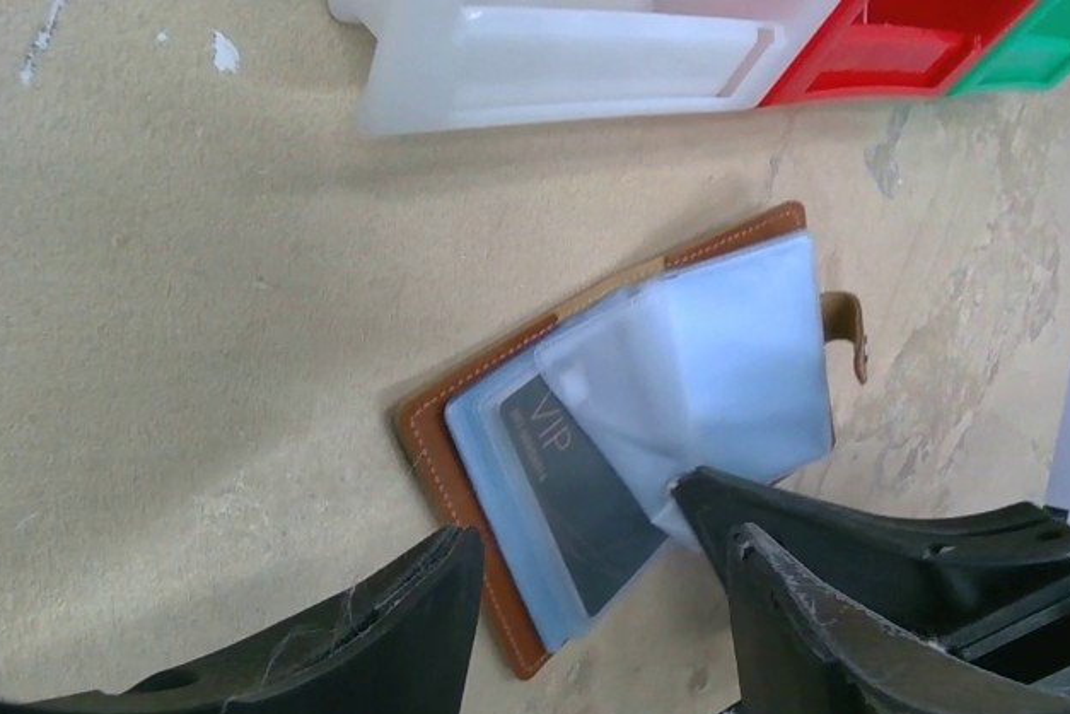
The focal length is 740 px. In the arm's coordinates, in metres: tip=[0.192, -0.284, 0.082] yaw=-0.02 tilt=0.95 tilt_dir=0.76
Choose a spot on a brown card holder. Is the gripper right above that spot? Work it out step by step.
Brown card holder: at (420, 427)
Spot straight below the gripper: (431, 470)
Gap right in the picture ≈ -0.002 m
Gap up in the picture ≈ 0.012 m
Picture right, in the arm's axes = (cos(yaw), sin(yaw)) = (cos(-0.02), sin(-0.02)) = (1.000, -0.020)
Picture up, in the arm's axes = (-sin(yaw), cos(yaw)) = (0.020, 1.000)
Move = gap right × picture right + gap up × picture up = -0.002 × (1.000, -0.020) + 0.012 × (0.020, 1.000) = (-0.002, 0.012) m
Target = tip + move = (0.192, -0.284) + (-0.002, 0.012) = (0.190, -0.272) m
Distance to move = √((-0.002)² + 0.012²) = 0.012 m
Lined up (within 0.02 m)? 0.012 < 0.02, so yes
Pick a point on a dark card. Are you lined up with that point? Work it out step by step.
Dark card: at (606, 537)
Spot straight below the gripper: (431, 470)
Gap right in the picture ≈ 0.058 m
Gap up in the picture ≈ -0.034 m
Picture right, in the arm's axes = (cos(yaw), sin(yaw)) = (cos(-0.02), sin(-0.02)) = (1.000, -0.020)
Picture up, in the arm's axes = (-sin(yaw), cos(yaw)) = (0.020, 1.000)
Move = gap right × picture right + gap up × picture up = 0.058 × (1.000, -0.020) + (-0.034) × (0.020, 1.000) = (0.057, -0.035) m
Target = tip + move = (0.192, -0.284) + (0.057, -0.035) = (0.249, -0.319) m
Distance to move = √(0.057² + (-0.035)²) = 0.067 m
Lined up (within 0.02 m)? 0.067 ≥ 0.02, so no
